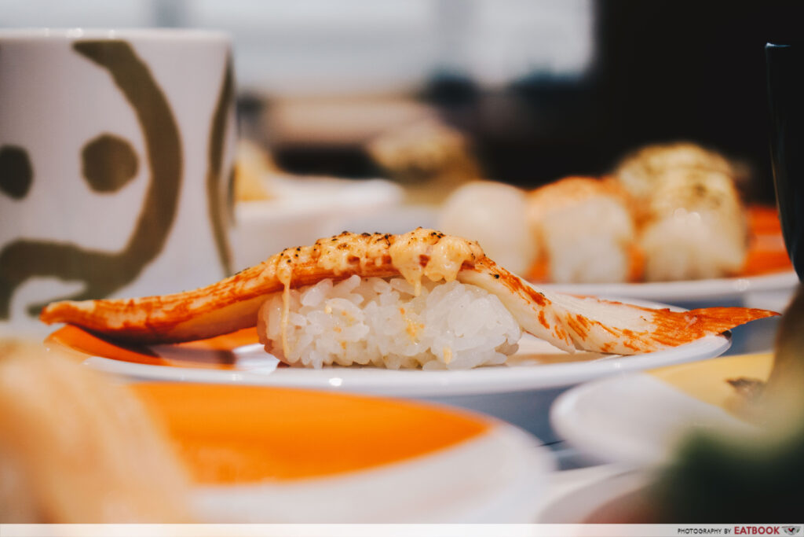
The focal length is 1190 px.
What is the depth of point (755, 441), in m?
0.181
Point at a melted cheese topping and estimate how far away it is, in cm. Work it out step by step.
Pixel: (376, 255)
Edge pixels: (276, 273), (479, 245)
Apparent size = sqrt((479 - 276)^2 + (273 - 245)^2) = 205 px
True size ≈ 4.2 cm
Distance = focal length * true size / apparent size = 1190 * 4.2 / 205 = 24.4 cm
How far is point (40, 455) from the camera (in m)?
0.163
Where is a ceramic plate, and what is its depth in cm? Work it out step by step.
Pixel: (365, 379)
Edge pixels: (46, 340), (717, 355)
Apparent size = sqrt((717 - 46)^2 + (355 - 340)^2) = 671 px
True size ≈ 12.3 cm
Distance = focal length * true size / apparent size = 1190 * 12.3 / 671 = 21.8 cm
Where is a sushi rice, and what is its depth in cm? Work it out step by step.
Pixel: (389, 326)
Edge pixels: (261, 321), (521, 331)
Apparent size = sqrt((521 - 261)^2 + (331 - 321)^2) = 260 px
True size ≈ 5.5 cm
Distance = focal length * true size / apparent size = 1190 * 5.5 / 260 = 25.2 cm
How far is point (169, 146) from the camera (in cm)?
28.5
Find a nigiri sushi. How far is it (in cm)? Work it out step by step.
Pixel: (395, 307)
Edge pixels: (45, 307), (772, 312)
Apparent size = sqrt((772 - 45)^2 + (312 - 307)^2) = 727 px
True size ≈ 15.3 cm
Distance = focal length * true size / apparent size = 1190 * 15.3 / 727 = 25.0 cm
